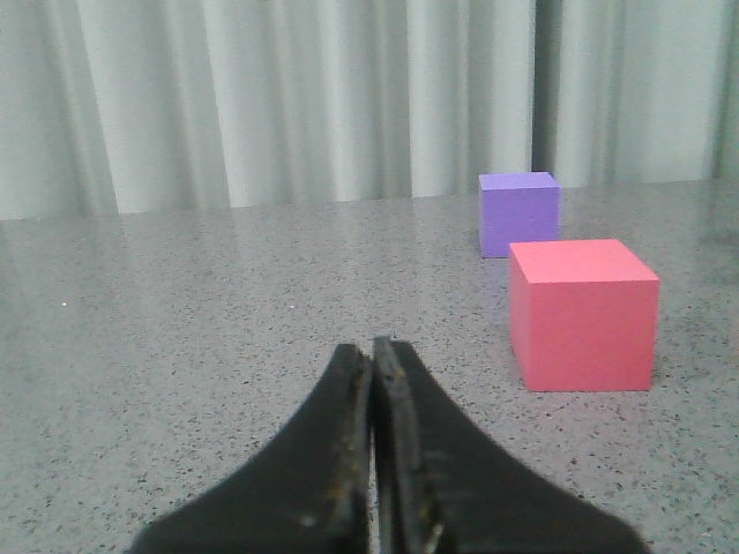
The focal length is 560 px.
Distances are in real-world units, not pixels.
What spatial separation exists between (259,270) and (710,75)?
548mm

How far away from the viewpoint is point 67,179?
2.403ft

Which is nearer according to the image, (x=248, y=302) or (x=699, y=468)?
(x=699, y=468)

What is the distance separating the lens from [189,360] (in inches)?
13.66

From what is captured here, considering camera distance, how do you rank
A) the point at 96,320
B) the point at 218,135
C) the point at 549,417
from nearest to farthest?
the point at 549,417 < the point at 96,320 < the point at 218,135

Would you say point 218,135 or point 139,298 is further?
point 218,135

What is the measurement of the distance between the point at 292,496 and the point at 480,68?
0.674 m

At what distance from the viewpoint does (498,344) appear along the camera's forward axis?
340mm

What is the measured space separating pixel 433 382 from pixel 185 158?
27.27 inches

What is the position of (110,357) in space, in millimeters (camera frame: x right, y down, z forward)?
(-164, 67, 359)

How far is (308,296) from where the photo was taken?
16.89 inches

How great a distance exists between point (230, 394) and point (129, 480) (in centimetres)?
7.0

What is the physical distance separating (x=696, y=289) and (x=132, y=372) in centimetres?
37.4

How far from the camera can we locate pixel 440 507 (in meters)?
0.061

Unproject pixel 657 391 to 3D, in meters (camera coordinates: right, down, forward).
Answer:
(0.142, 0.070, 0.283)

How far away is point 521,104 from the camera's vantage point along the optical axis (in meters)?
0.668

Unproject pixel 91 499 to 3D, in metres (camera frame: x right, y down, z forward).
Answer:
(-0.117, 0.104, 0.240)

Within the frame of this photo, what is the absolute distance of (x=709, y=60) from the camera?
64.0 centimetres

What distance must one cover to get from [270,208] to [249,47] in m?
0.190

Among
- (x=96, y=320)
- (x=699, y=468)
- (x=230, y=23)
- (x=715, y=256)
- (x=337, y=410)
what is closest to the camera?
(x=337, y=410)

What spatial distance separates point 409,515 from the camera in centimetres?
6.9

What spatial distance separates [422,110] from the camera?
673 mm

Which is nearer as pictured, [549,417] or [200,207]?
[549,417]
